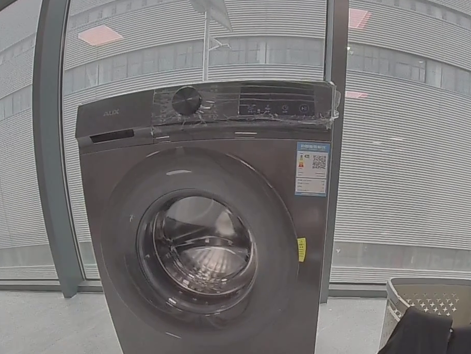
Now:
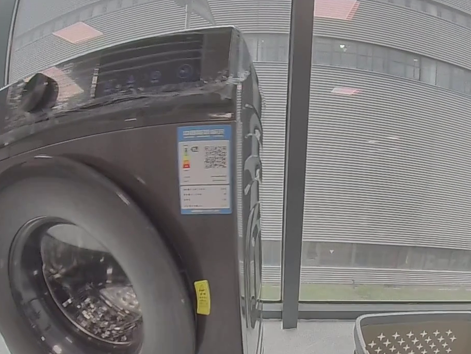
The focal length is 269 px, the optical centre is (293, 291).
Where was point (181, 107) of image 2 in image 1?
[300, 130]
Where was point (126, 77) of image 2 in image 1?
[264, 105]
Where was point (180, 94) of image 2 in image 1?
[301, 122]
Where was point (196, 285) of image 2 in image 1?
[298, 240]
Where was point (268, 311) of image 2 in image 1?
hidden
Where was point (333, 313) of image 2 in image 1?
[357, 292]
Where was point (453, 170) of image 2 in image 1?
[456, 172]
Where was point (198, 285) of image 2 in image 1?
[300, 240]
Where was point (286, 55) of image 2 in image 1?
[323, 76]
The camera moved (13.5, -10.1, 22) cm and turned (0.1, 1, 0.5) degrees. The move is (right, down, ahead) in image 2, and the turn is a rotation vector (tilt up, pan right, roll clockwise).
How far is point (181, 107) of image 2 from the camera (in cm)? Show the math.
Match in image 1: (300, 130)
Lens distortion: too large to triangulate
Depth ≈ 26.5 cm
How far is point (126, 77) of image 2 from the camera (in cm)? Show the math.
Match in image 1: (264, 105)
Lens distortion: too large to triangulate
Depth ≈ 23.9 cm
